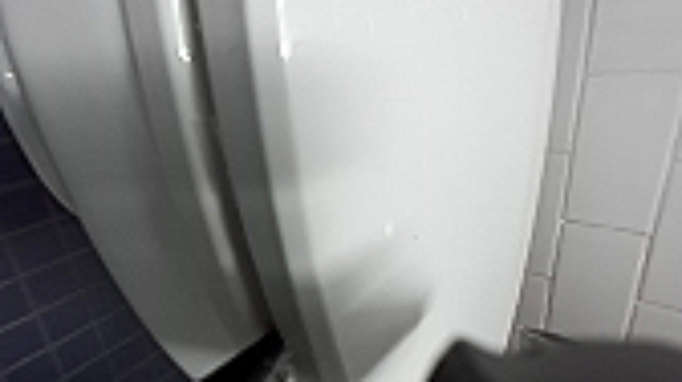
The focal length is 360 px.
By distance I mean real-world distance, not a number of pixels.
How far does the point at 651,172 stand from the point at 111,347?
27.54 inches

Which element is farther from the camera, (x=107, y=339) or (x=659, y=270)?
(x=107, y=339)

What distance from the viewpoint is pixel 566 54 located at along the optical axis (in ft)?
1.257

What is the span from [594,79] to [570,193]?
0.407 feet

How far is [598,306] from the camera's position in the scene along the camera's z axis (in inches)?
16.95

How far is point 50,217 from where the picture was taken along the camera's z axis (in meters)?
0.437

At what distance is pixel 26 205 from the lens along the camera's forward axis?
0.416 meters

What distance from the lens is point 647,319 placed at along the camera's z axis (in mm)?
406

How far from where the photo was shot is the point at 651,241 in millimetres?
385

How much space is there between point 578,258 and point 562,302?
0.211ft

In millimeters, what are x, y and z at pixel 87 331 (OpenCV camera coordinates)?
(-335, 175, 487)

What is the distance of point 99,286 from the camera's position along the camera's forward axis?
1.615 feet

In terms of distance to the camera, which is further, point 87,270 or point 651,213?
point 87,270

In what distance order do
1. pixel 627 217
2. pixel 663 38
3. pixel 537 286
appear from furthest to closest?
pixel 537 286 → pixel 627 217 → pixel 663 38

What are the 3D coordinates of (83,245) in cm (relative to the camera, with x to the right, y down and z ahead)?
(-32.8, 5.8, 47.0)

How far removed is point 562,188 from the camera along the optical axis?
0.419 m

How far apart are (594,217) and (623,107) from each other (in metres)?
0.121

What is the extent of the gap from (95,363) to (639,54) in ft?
2.432

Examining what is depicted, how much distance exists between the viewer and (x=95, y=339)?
19.59 inches

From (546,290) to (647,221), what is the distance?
0.136m

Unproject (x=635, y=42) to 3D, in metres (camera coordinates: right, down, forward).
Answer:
(0.287, -0.152, 0.347)

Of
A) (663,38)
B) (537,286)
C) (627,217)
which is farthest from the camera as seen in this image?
(537,286)

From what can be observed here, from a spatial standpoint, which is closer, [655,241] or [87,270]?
[655,241]
